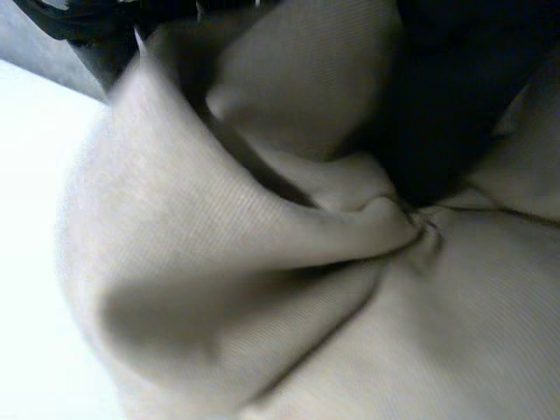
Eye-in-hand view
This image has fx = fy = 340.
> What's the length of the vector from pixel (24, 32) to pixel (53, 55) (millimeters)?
approx. 40 millimeters
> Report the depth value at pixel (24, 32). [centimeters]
approx. 45.4 centimeters
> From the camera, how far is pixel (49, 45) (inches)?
approx. 18.1 inches
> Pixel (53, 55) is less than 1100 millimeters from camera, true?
yes
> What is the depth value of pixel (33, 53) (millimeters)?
approx. 464 millimeters
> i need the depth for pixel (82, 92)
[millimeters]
approx. 487 millimeters
